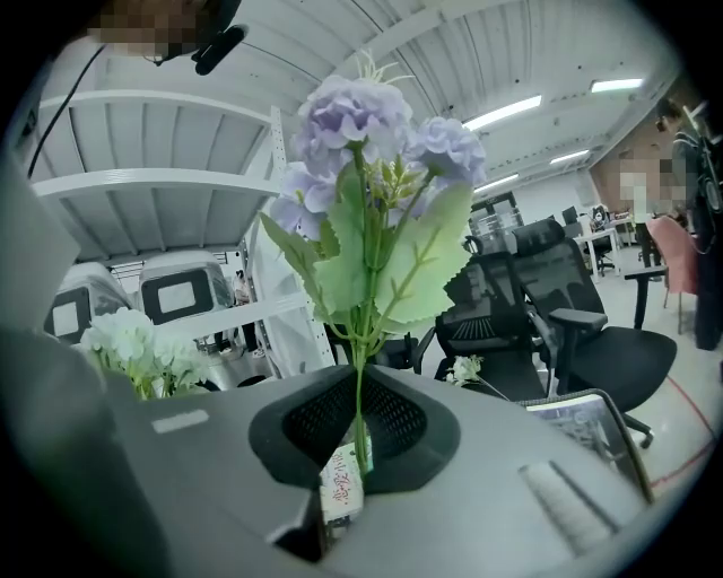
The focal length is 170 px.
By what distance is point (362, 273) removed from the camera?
0.336ft

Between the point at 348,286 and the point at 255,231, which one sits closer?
the point at 348,286

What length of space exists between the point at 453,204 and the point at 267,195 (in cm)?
71.0

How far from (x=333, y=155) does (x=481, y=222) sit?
6035mm

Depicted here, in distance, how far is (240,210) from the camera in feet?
1.971

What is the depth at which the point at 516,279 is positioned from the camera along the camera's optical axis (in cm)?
71.0

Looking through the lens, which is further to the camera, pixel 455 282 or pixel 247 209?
pixel 455 282

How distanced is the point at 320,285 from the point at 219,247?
3.596ft

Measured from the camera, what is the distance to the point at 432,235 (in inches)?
3.54

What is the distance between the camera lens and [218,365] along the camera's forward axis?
266.0cm

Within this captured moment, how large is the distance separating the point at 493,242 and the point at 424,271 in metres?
5.855

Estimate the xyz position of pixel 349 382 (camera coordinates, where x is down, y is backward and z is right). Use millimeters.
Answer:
(58, -93, -8)

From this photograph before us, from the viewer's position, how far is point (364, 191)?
0.094 m

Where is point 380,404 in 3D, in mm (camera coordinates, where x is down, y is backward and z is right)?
(68, -84, 10)

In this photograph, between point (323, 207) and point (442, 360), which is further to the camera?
point (442, 360)

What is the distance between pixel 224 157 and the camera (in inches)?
25.99

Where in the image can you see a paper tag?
[340,489]

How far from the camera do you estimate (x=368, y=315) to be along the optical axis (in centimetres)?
10.7
